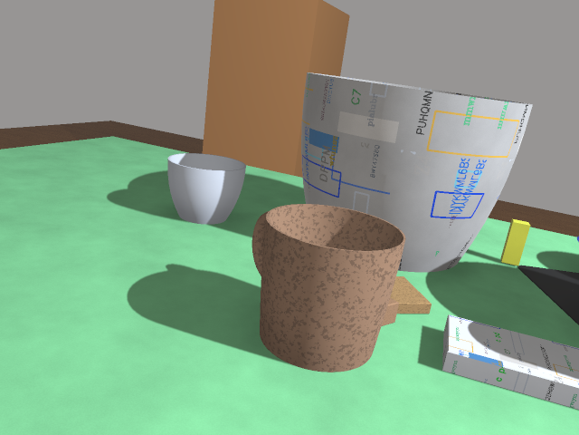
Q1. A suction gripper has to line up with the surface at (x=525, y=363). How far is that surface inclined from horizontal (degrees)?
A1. 0

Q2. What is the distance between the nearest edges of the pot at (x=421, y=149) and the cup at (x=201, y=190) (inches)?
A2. 2.7

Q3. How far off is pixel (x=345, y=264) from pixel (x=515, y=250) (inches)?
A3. 14.4

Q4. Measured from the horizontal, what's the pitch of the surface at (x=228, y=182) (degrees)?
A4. 85

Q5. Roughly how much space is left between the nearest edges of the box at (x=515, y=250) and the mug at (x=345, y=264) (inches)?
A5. 10.8

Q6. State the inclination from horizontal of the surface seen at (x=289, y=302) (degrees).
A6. 86

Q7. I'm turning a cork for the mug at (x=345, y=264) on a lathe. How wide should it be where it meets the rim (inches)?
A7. 3.8

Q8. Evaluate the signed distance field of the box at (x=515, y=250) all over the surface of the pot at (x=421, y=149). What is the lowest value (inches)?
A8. 1.3

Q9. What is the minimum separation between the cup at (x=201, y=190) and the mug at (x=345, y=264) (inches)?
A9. 6.0

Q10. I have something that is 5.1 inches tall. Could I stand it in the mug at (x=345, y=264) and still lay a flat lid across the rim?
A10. No.

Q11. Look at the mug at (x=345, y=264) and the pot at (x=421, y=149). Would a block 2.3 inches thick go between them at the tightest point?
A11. Yes.

